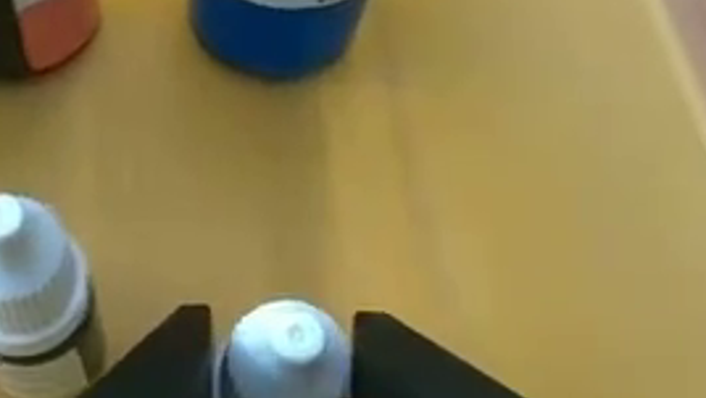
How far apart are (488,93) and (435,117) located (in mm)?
13

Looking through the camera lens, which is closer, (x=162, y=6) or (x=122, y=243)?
(x=122, y=243)

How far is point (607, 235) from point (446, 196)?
3.0cm

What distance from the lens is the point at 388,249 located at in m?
0.16

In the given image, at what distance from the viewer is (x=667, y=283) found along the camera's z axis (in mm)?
163

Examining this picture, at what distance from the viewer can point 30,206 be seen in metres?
0.10

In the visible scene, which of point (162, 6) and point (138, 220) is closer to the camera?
point (138, 220)

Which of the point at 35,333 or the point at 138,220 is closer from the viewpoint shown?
the point at 35,333

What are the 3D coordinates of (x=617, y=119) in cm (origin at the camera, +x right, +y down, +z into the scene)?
(5.1, -1.6, 17.9)

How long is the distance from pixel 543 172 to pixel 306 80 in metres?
0.05

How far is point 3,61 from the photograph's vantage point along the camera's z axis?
0.15 meters

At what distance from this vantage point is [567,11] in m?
0.19

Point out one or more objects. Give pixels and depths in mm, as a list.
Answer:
- yellow tray (528, 251): 161 mm
- small bottle (277, 391): 99 mm

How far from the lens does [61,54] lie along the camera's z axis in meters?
0.15

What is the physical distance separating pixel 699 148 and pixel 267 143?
0.09m

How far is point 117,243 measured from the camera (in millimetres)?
146

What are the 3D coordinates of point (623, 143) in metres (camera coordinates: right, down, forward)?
(0.051, -0.011, 0.176)

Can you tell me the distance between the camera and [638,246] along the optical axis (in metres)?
0.17
